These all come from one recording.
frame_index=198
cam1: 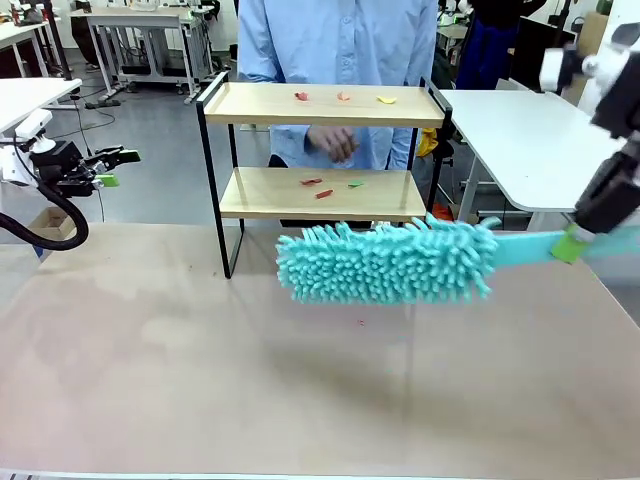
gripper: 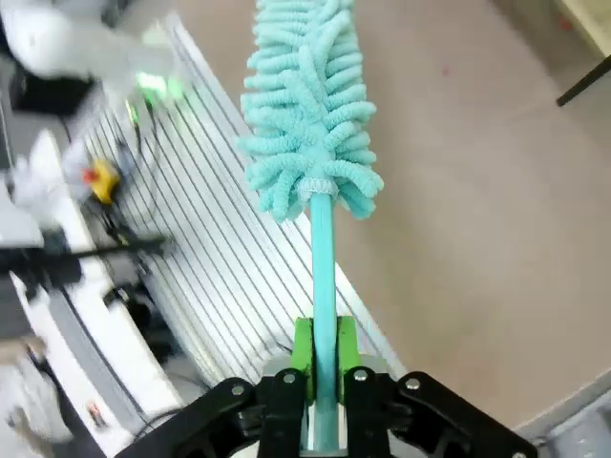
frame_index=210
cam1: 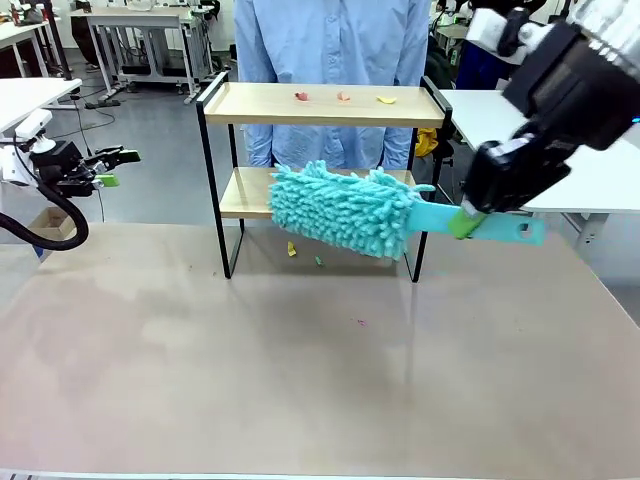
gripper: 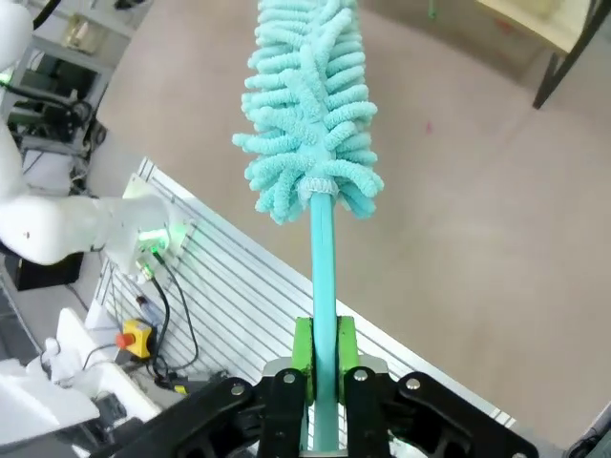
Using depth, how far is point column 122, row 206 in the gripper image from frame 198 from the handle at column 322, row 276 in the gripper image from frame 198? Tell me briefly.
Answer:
That's roughly 32.8 inches.
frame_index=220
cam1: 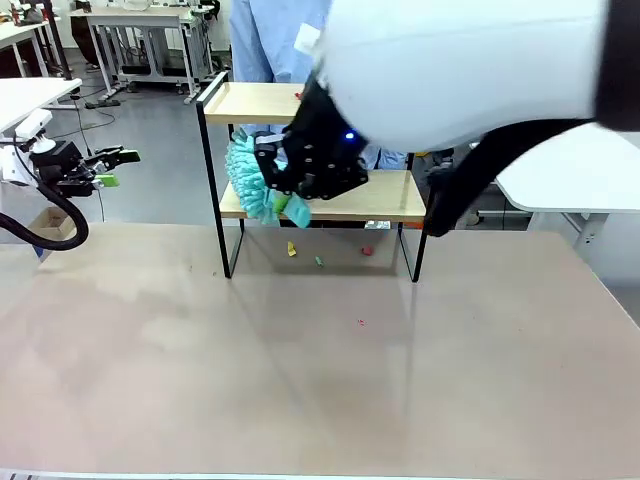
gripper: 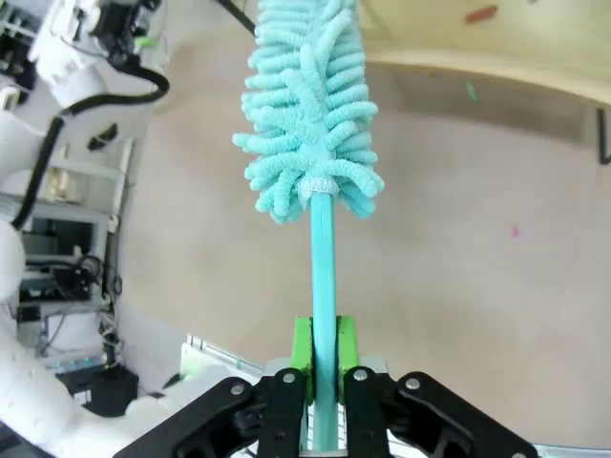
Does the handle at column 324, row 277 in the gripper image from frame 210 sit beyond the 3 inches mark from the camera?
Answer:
Yep
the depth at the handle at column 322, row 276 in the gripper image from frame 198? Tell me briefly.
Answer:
That's 5.3 inches.
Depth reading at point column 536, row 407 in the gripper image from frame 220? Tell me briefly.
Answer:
Depth: 13.8 inches.
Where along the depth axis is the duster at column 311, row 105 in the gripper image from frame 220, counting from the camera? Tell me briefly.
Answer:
5.3 inches or so.
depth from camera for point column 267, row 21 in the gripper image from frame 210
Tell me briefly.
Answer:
It's 5.9 inches away.
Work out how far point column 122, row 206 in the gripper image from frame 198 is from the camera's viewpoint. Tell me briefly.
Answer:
Roughly 31.8 inches.
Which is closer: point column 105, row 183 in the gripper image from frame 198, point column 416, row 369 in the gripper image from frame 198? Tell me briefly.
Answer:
Point column 416, row 369 in the gripper image from frame 198 is closer to the camera.
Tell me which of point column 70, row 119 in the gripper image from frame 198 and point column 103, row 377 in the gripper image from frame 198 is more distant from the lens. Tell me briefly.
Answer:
The farther one is point column 70, row 119 in the gripper image from frame 198.
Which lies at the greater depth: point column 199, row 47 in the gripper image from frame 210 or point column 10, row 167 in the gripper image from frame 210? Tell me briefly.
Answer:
The farther one is point column 199, row 47 in the gripper image from frame 210.
